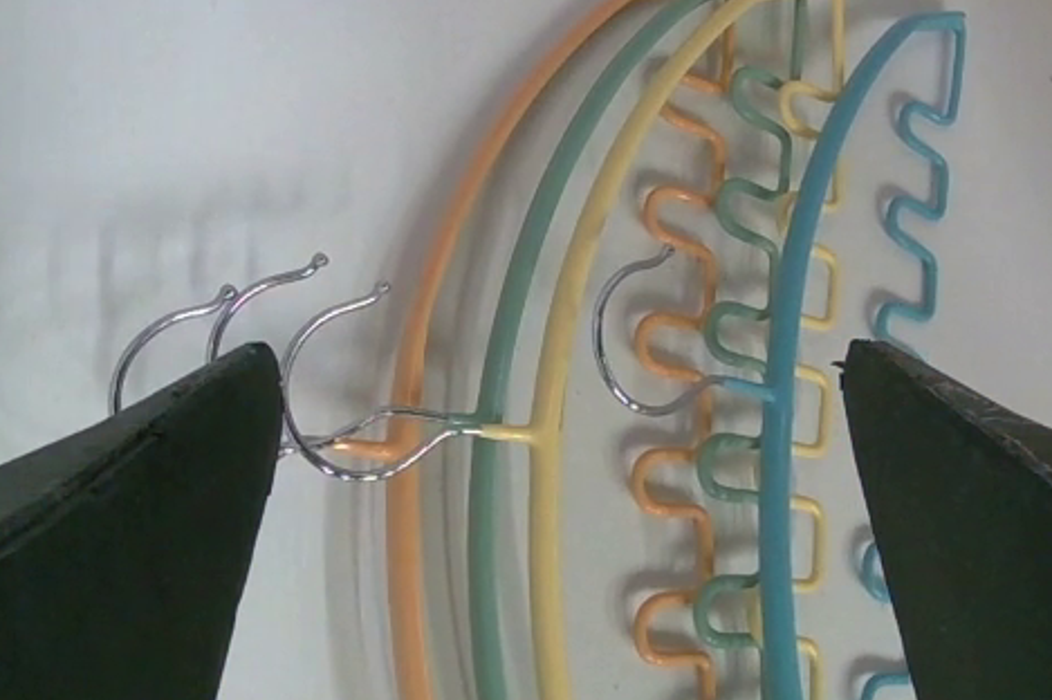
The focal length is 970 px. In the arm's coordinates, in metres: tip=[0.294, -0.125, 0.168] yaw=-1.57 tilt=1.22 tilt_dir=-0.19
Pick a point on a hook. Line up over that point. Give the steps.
Hook: pixel (353, 306)
Spot straight below the gripper: (331, 442)
Offset right in the picture ~ 0.004 m
Offset up in the picture ~ 0.041 m
Picture right, in the arm's axes = (cos(yaw), sin(yaw)) = (cos(-1.57), sin(-1.57)) = (0.001, -1.000)
Picture up, in the arm's axes = (-sin(yaw), cos(yaw)) = (1.000, 0.001)
Move = offset right * picture right + offset up * picture up = 0.004 * (0.001, -1.000) + 0.041 * (1.000, 0.001) = (0.041, -0.004) m
New position = tip + move = (0.294, -0.125) + (0.041, -0.004) = (0.335, -0.129) m
Length of the move = sqrt(0.041**2 + (-0.004)**2) = 0.041 m
Lined up already (within 0.02 m)? 0.041 >= 0.02, so no
